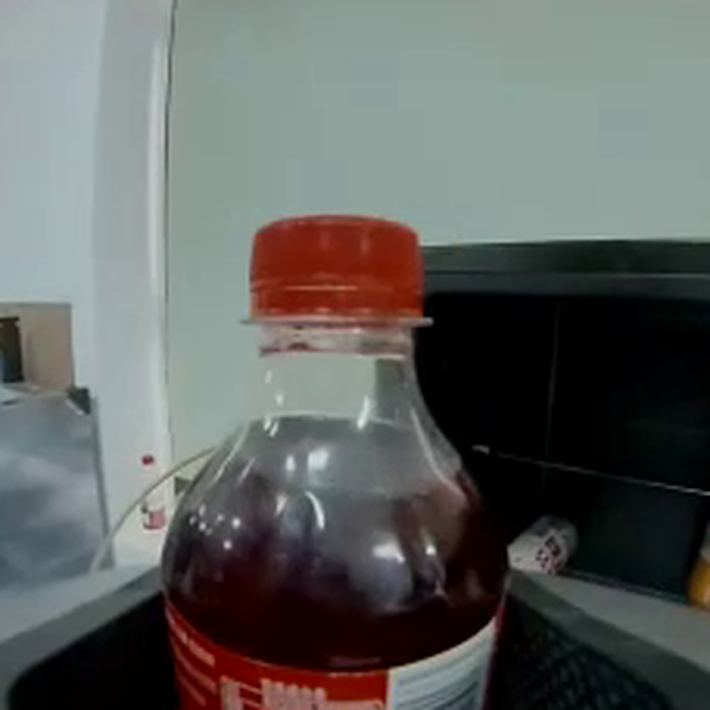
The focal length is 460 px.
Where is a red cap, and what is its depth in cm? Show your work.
Location: (319, 266)
Edge pixels: (253, 267), (421, 267)
Apparent size = 421 - 253 = 168 px
Real size ≈ 3.4 cm
Distance from the camera = focal length × real size / apparent size = 460 × 3.4 / 168 = 9.3 cm
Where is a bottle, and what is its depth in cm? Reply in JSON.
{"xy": [331, 558], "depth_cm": 7.3}
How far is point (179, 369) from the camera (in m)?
1.26
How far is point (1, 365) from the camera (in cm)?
107.9
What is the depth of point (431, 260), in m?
0.34
